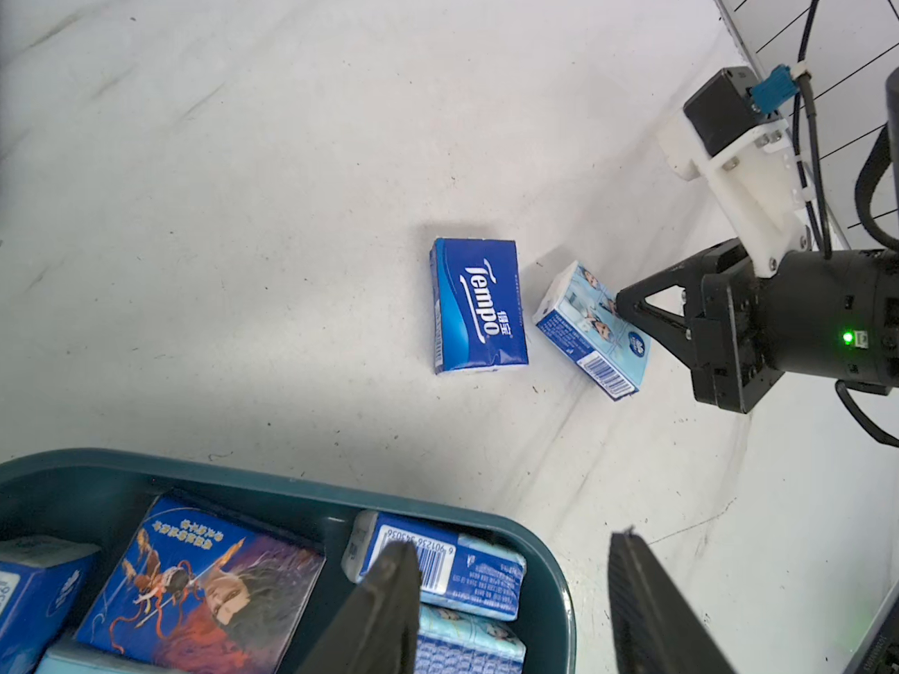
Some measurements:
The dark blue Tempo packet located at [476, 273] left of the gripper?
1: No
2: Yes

2

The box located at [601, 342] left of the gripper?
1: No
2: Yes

1

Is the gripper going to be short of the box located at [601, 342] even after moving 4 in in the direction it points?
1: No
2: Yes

2

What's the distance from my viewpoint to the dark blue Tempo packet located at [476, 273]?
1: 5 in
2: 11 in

2

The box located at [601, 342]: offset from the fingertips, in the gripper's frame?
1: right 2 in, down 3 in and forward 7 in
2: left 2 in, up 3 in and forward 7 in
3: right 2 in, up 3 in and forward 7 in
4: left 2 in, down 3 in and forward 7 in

1

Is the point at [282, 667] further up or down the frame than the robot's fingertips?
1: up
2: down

2

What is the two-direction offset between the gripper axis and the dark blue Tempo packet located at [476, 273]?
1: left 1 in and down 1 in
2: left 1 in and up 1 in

1

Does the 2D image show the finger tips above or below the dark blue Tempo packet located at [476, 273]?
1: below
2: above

1

